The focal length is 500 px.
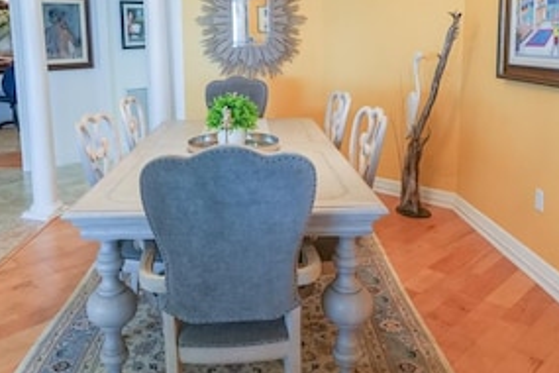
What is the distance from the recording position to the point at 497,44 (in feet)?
10.4

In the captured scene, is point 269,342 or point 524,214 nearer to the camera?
point 269,342

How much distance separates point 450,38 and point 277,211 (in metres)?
2.61

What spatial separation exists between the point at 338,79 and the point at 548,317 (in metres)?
2.48

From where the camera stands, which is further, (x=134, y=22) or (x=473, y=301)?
(x=134, y=22)

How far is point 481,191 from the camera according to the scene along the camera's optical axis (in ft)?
11.7

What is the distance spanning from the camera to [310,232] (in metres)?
1.78

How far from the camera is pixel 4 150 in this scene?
6.18 meters

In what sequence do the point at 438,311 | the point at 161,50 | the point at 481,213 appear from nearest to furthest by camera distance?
the point at 438,311 → the point at 481,213 → the point at 161,50

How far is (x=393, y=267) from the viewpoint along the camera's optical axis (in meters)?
3.05

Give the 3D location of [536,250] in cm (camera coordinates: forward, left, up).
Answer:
(295, -136, -31)

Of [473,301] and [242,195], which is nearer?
[242,195]

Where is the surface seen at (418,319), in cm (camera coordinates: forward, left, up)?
(253, -63, -59)

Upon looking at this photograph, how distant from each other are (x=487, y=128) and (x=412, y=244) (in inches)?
35.7

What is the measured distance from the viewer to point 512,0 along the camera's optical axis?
114 inches

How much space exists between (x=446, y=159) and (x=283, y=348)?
2744mm

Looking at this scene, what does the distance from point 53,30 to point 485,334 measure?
16.0 ft

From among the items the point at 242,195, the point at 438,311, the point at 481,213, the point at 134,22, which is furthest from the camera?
the point at 134,22

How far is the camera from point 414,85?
3881 millimetres

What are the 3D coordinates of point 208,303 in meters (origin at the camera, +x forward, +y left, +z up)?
(1.56, 0.22, -0.34)

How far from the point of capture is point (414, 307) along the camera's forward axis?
8.66 feet

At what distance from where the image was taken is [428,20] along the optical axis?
12.4ft

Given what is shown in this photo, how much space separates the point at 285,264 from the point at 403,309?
126 cm
